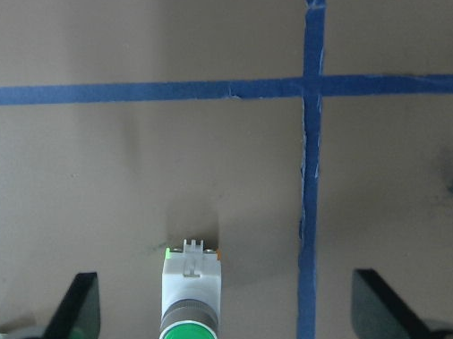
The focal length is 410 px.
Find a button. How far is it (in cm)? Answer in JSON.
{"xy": [189, 296], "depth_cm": 19.7}
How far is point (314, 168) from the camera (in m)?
0.225
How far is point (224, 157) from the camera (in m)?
0.225
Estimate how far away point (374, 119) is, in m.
0.217
